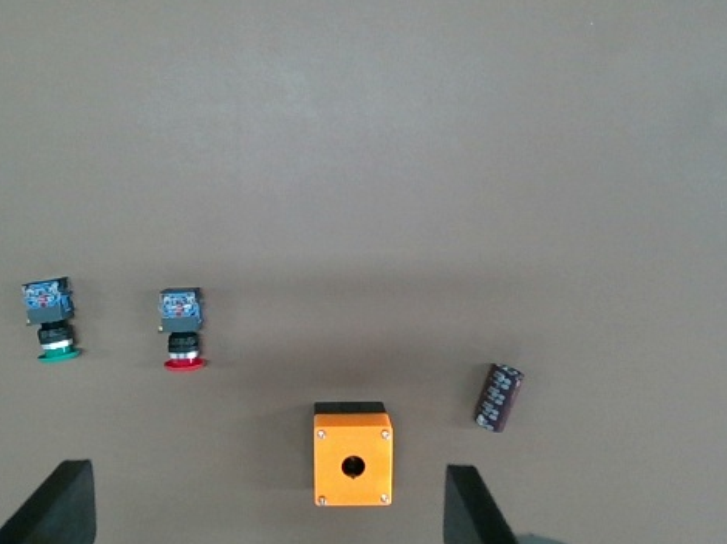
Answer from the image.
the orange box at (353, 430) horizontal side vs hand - Right.
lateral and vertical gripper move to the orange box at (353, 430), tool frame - 5 cm to the right; 14 cm down.
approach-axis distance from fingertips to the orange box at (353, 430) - 37 cm.
